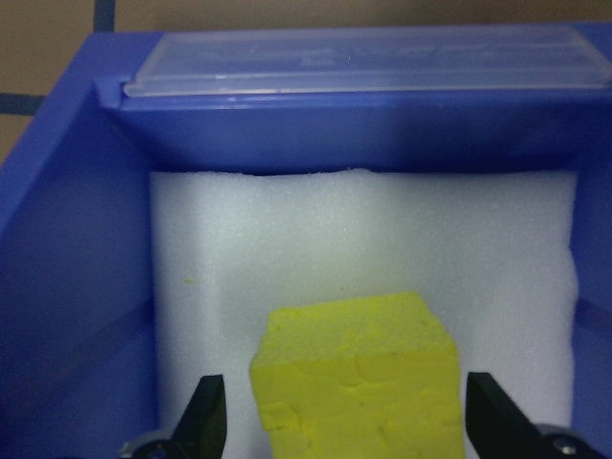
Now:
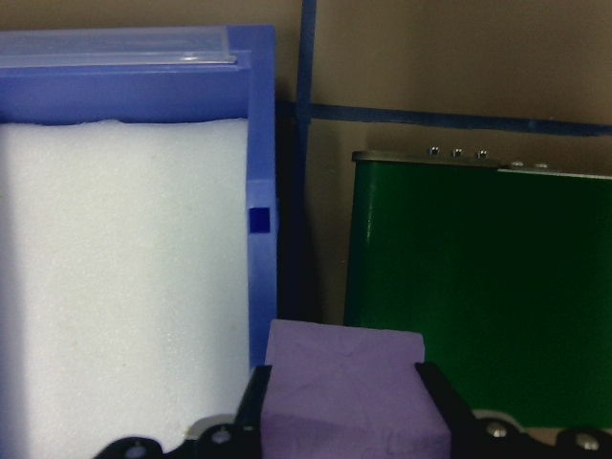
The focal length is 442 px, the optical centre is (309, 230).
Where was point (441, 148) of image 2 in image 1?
out of view
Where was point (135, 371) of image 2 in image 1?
out of view
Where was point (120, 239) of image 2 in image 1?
hidden
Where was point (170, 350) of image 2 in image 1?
out of view
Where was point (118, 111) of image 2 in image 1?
[375, 155]
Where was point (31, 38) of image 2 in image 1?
[267, 41]
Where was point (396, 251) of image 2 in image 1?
out of view
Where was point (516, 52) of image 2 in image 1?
out of view
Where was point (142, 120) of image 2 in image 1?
[401, 167]
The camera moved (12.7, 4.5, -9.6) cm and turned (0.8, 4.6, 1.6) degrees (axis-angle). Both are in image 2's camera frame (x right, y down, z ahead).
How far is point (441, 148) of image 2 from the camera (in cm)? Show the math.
Same point in image 1: out of view, so can't triangulate
Depth ≈ 31.7 cm
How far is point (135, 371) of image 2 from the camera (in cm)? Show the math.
Same point in image 1: out of view, so can't triangulate
Depth ≈ 28.5 cm
